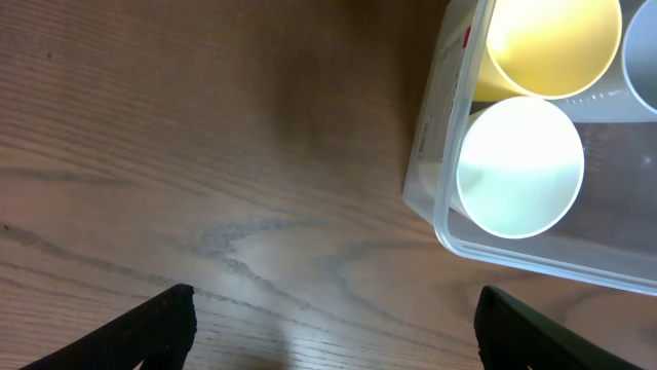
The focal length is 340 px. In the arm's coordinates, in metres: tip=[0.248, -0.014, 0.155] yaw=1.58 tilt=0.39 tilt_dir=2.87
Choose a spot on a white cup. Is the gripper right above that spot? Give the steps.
White cup: pixel (520, 158)
Going straight down, the gripper lands at: (305, 215)
Offset right in the image ≈ 0.118 m
Offset up in the image ≈ 0.045 m
Image right, in the arm's axes = (cos(yaw), sin(yaw)) = (cos(1.58), sin(1.58)) = (-0.009, 1.000)
Image up, in the arm's axes = (-sin(yaw), cos(yaw)) = (-1.000, -0.009)
Move = offset right × image right + offset up × image up = 0.118 × (-0.009, 1.000) + 0.045 × (-1.000, -0.009) = (-0.046, 0.118) m
Target = tip + move = (0.248, -0.014) + (-0.046, 0.118) = (0.202, 0.104) m
Distance to move = √((-0.046)² + 0.118²) = 0.127 m
Lined up (within 0.02 m)? 0.127 ≥ 0.02, so no
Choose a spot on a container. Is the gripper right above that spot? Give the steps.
Container: pixel (596, 250)
Going straight down, the gripper lands at: (305, 215)
Offset right in the image ≈ 0.258 m
Offset up in the image ≈ -0.033 m
Image right, in the arm's axes = (cos(yaw), sin(yaw)) = (cos(1.58), sin(1.58)) = (-0.009, 1.000)
Image up, in the arm's axes = (-sin(yaw), cos(yaw)) = (-1.000, -0.009)
Move = offset right × image right + offset up × image up = 0.258 × (-0.009, 1.000) + (-0.033) × (-1.000, -0.009) = (0.031, 0.258) m
Target = tip + move = (0.248, -0.014) + (0.031, 0.258) = (0.279, 0.244) m
Distance to move = √(0.031² + 0.258²) = 0.260 m
Lined up (within 0.02 m)? 0.260 ≥ 0.02, so no
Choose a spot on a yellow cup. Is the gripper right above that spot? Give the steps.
Yellow cup: pixel (552, 40)
Going straight down, the gripper lands at: (305, 215)
Offset right in the image ≈ 0.158 m
Offset up in the image ≈ 0.123 m
Image right, in the arm's axes = (cos(yaw), sin(yaw)) = (cos(1.58), sin(1.58)) = (-0.009, 1.000)
Image up, in the arm's axes = (-sin(yaw), cos(yaw)) = (-1.000, -0.009)
Move = offset right × image right + offset up × image up = 0.158 × (-0.009, 1.000) + 0.123 × (-1.000, -0.009) = (-0.124, 0.157) m
Target = tip + move = (0.248, -0.014) + (-0.124, 0.157) = (0.124, 0.143) m
Distance to move = √((-0.124)² + 0.157²) = 0.200 m
Lined up (within 0.02 m)? 0.200 ≥ 0.02, so no
